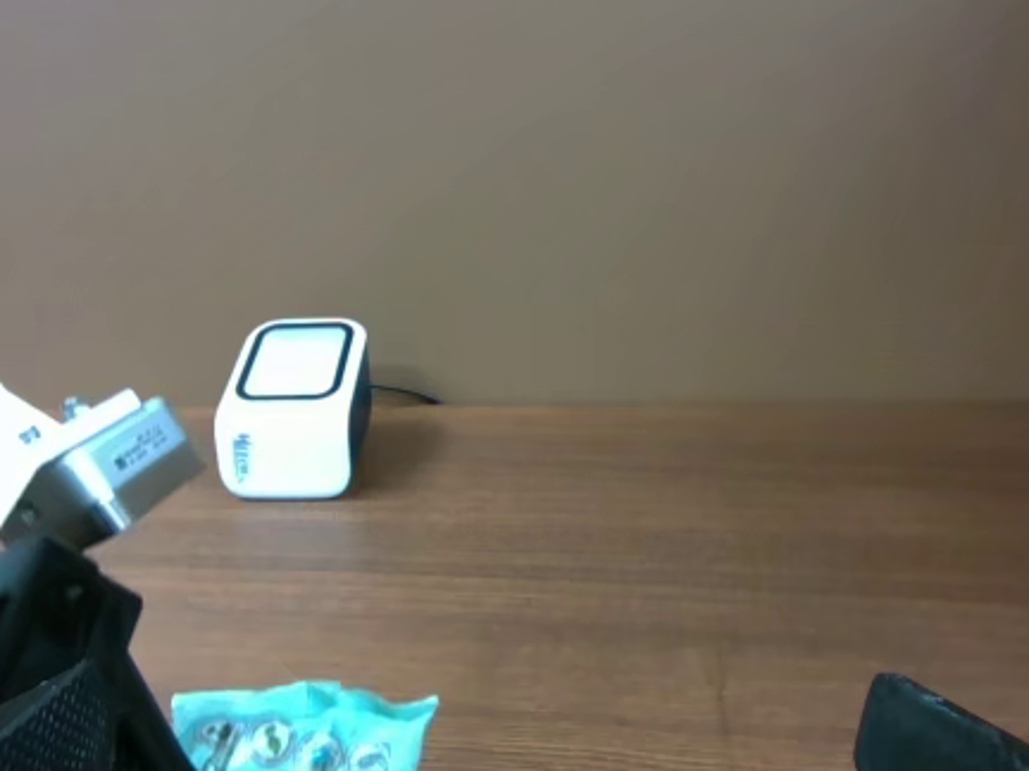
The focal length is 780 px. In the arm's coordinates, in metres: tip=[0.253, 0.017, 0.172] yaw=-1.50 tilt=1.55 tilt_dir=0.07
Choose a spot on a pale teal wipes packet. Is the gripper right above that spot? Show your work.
Pale teal wipes packet: pixel (263, 729)
Where the gripper would land: below the picture
Offset right in the picture ≈ -0.102 m
Offset up in the picture ≈ 0.169 m
Picture right, in the arm's axes = (cos(yaw), sin(yaw)) = (cos(-1.50), sin(-1.50)) = (0.071, -0.997)
Picture up, in the arm's axes = (-sin(yaw), cos(yaw)) = (0.997, 0.071)
Move = offset right × picture right + offset up × picture up = -0.102 × (0.071, -0.997) + 0.169 × (0.997, 0.071) = (0.161, 0.114) m
Target = tip + move = (0.253, 0.017) + (0.161, 0.114) = (0.414, 0.131) m
Length of the move = √(0.161² + 0.114²) = 0.197 m
Lined up (within 0.02 m)? 0.197 ≥ 0.02, so no
